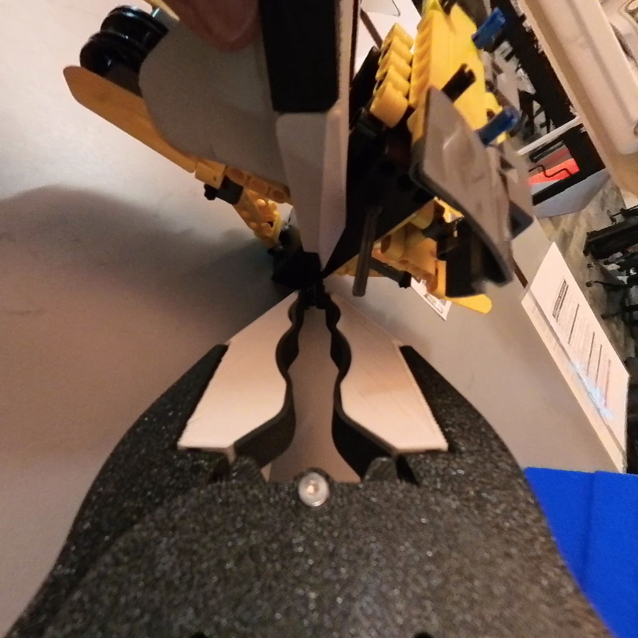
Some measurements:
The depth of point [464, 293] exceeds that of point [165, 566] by 32 millimeters.
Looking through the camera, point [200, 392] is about 77 millimeters away.
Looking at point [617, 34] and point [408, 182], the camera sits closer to point [408, 182].
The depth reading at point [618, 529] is 178 millimeters.
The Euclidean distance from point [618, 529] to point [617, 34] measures 317 millimeters.
